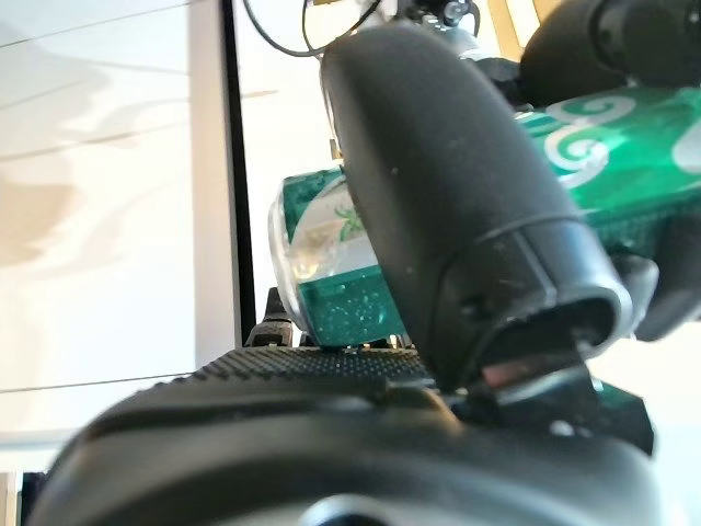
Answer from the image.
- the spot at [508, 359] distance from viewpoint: 0.05 m
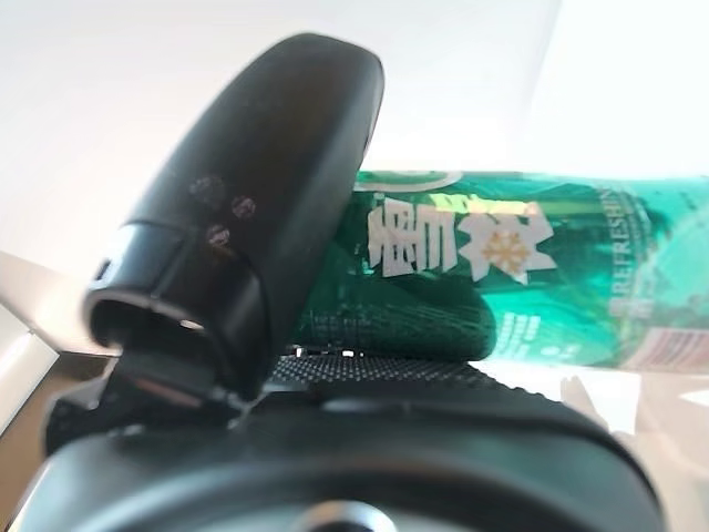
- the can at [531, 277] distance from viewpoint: 0.08 m
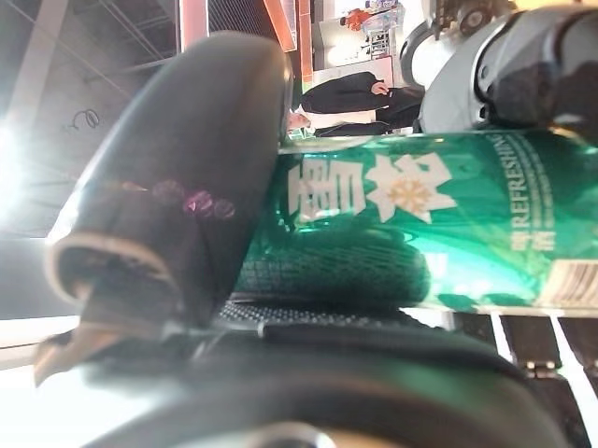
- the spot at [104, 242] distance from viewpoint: 0.05 m
